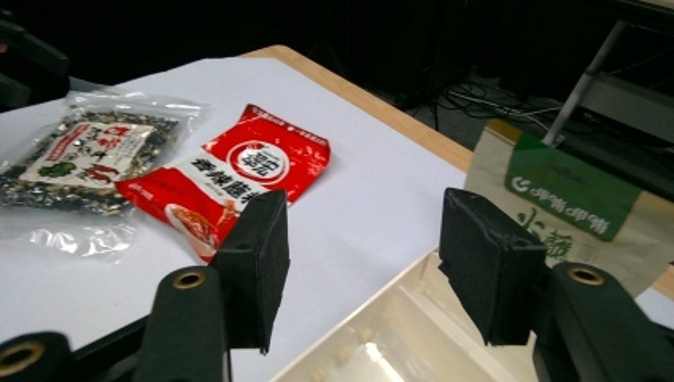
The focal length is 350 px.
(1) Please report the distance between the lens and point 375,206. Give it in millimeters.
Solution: 404 millimeters
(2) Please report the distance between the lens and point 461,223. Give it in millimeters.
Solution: 89 millimeters
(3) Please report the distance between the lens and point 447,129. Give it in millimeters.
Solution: 1687 millimeters
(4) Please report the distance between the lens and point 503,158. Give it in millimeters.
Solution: 243 millimeters
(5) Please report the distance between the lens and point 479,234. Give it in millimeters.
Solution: 80 millimeters
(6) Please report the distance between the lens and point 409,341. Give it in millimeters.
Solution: 283 millimeters
